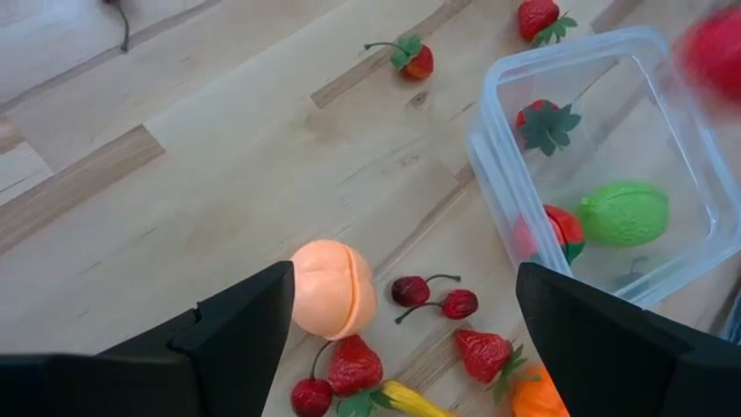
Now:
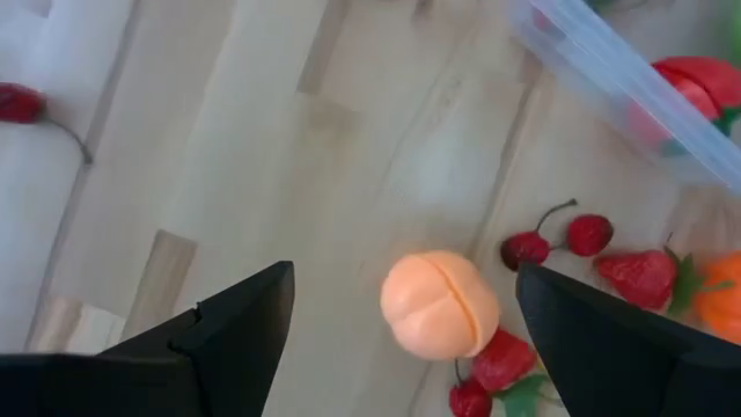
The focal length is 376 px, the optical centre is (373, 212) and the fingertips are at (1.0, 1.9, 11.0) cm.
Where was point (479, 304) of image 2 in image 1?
[364, 294]
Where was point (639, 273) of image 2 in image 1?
[484, 345]
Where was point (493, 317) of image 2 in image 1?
[368, 313]
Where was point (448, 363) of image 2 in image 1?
[312, 353]
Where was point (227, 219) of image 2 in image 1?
[201, 147]
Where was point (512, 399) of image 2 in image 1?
[349, 403]
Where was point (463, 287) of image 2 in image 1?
[359, 274]
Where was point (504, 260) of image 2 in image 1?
[392, 293]
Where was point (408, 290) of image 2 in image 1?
[318, 256]
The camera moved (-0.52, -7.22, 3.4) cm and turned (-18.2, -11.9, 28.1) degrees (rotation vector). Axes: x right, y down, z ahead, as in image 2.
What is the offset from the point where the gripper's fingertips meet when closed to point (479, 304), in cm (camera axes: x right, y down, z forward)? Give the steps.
Match in image 1: (364, 294)
Lens distortion: small
With the camera's turn undone = (364, 294) rotated by (18.2, 11.9, -28.1) degrees = (451, 153)
Disparity in y = 153 - 304 = -151 px
Pixels from centre = 153 - 212 = -59 px
Depth = (focal length * move down - pixels from centre * move ahead) / disparity = (376 * (-7.22) - (-59) * 3.4) / (-151) = (-2714.72 - (-200.6)) / (-151) = -2514.12 / (-151) = 16.6 cm
Right of the camera = (x - centre x) * depth / focal length = (479 - 373) * 16.6 / 376 = 4.7 cm
Down from the camera = (y - centre y) * depth / focal length = (304 - 212) * 16.6 / 376 = 4.1 cm
Offset = (right, down, depth) - fingertips = (4.7, 4.1, 16.6) - (1.0, 1.9, 11.0) = (3.7, 2.2, 5.6) cm
Would closing now pinch that exact spot? no
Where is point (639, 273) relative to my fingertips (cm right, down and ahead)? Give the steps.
Match in image 1: (484, 345)
Lens distortion: small
With the camera's turn undone = (484, 345) rotated by (18.2, 11.9, -28.1) degrees = (592, 141)
Disparity in y = 141 - 273 = -132 px
Pixels from centre = 141 - 212 = -71 px
Depth = (focal length * move down - pixels from centre * move ahead) / disparity = (376 * (-7.22) - (-71) * 3.4) / (-132) = (-2714.72 - (-241.4)) / (-132) = -2473.32 / (-132) = 18.7 cm
Right of the camera ≈ 13.4 cm
Down from the camera ≈ 3.1 cm
Offset = (right, down, depth) - fingertips = (13.4, 3.1, 18.7) - (1.0, 1.9, 11.0) = (12.4, 1.2, 7.7) cm
Would closing now pinch that exact spot? no
